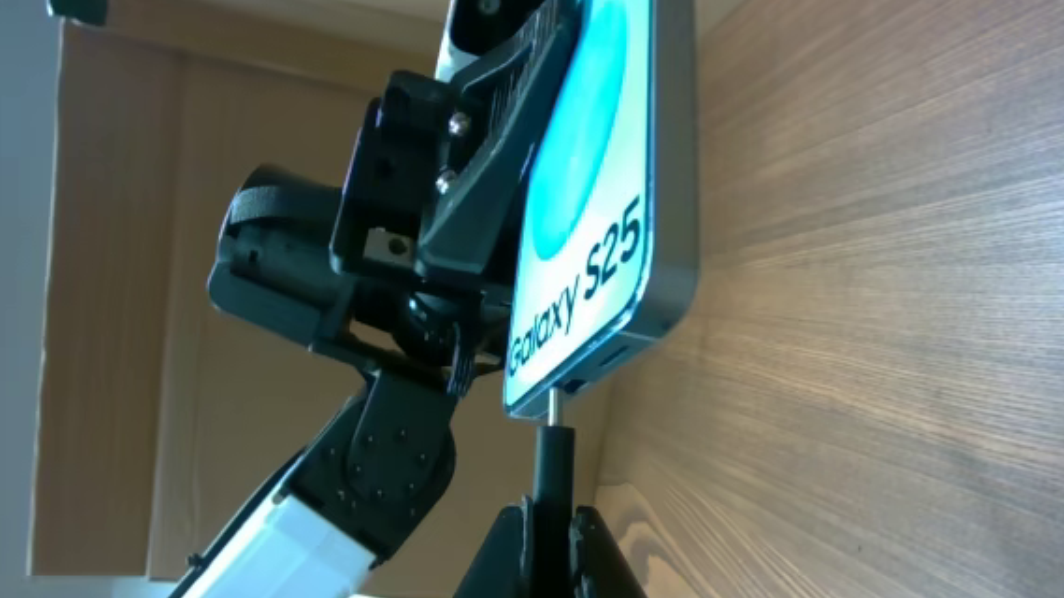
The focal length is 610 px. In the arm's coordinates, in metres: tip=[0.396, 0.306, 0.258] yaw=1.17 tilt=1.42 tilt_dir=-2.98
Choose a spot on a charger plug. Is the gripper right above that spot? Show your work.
Charger plug: pixel (552, 456)
Spot straight below the gripper: right of the picture
Offset right in the picture ~ 0.009 m (measured parallel to the ground, though from here the point appears left of the landing spot)
Offset up in the picture ~ 0.010 m
Picture right, in the arm's axes = (cos(yaw), sin(yaw)) = (cos(1.17), sin(1.17)) = (0.390, 0.921)
Picture up, in the arm's axes = (-sin(yaw), cos(yaw)) = (-0.921, 0.390)
Move = offset right * picture right + offset up * picture up = 0.009 * (0.390, 0.921) + 0.010 * (-0.921, 0.390) = (-0.006, 0.012) m
Goal = tip + move = (0.396, 0.306) + (-0.006, 0.012) = (0.390, 0.318) m
Length of the move = sqrt((-0.006)**2 + 0.012**2) = 0.013 m
Lined up (within 0.02 m)? 0.013 < 0.02, so yes
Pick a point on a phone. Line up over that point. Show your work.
Phone: pixel (588, 221)
Spot straight below the gripper: right of the picture
Offset right in the picture ~ 0.022 m (measured parallel to the ground, though from here the point appears left of the landing spot)
Offset up in the picture ~ 0.045 m
Picture right, in the arm's axes = (cos(yaw), sin(yaw)) = (cos(1.17), sin(1.17)) = (0.390, 0.921)
Picture up, in the arm's axes = (-sin(yaw), cos(yaw)) = (-0.921, 0.390)
Move = offset right * picture right + offset up * picture up = 0.022 * (0.390, 0.921) + 0.045 * (-0.921, 0.390) = (-0.033, 0.038) m
Goal = tip + move = (0.396, 0.306) + (-0.033, 0.038) = (0.363, 0.344) m
Length of the move = sqrt((-0.033)**2 + 0.038**2) = 0.050 m
Lined up to begin with (within 0.02 m)? 0.050 >= 0.02, so no
